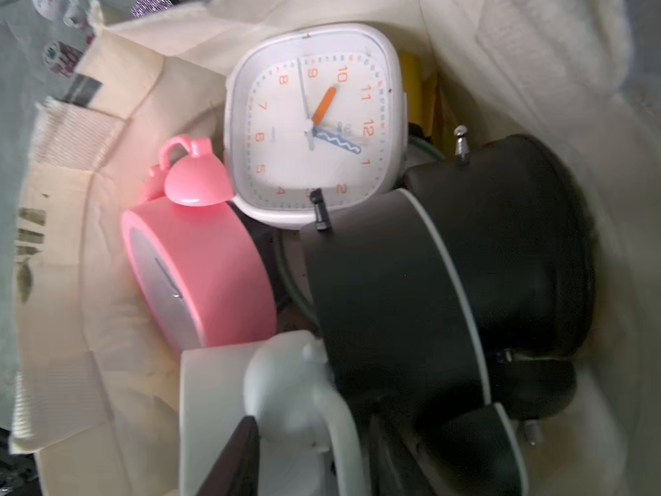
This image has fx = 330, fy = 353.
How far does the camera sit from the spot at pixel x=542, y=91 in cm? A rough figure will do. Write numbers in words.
Eleven centimetres

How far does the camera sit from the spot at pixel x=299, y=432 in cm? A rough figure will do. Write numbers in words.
Nine centimetres

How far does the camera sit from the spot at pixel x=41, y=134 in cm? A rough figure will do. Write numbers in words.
Sixteen centimetres

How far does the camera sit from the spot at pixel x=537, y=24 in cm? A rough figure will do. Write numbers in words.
Ten centimetres

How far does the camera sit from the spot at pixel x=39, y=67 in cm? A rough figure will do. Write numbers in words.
Fifty-four centimetres

